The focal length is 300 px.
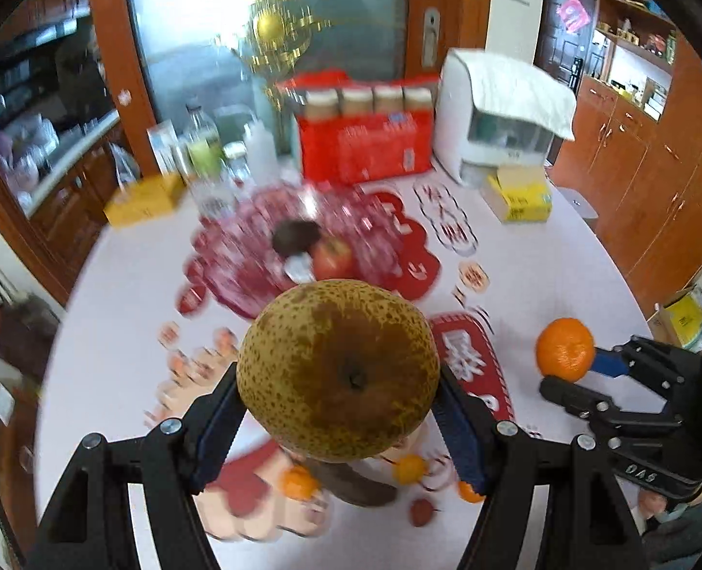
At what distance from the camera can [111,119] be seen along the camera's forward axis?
1.165 metres

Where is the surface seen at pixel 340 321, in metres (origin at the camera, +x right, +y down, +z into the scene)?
(-0.003, 0.009, 0.077)

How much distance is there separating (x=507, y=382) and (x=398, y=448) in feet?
0.549

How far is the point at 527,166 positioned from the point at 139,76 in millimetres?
863

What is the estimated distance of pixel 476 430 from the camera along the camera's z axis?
0.230 ft

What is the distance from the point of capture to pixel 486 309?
1.327 ft

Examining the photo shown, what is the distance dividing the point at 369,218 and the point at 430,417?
290mm

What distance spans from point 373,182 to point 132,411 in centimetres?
58.7

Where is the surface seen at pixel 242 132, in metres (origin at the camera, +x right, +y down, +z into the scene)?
(-0.252, -0.365, 0.608)

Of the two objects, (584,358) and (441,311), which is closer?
(584,358)

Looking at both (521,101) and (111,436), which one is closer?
(111,436)

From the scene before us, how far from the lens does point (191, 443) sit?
0.062m

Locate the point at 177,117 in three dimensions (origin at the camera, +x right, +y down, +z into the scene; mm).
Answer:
(-407, -405, 541)

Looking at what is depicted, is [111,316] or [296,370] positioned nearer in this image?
[296,370]

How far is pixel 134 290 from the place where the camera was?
0.411m

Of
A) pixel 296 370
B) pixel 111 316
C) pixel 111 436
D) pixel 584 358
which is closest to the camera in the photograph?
pixel 296 370

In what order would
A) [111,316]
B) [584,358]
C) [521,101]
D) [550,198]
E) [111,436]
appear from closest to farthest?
[584,358] → [111,436] → [111,316] → [521,101] → [550,198]

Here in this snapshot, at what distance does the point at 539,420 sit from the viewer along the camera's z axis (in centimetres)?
30.1

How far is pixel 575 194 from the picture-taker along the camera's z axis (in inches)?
48.03

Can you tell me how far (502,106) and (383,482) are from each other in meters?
0.600

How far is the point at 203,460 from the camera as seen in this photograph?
0.200 feet

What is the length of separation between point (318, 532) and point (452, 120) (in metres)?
0.694

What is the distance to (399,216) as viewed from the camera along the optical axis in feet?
1.722
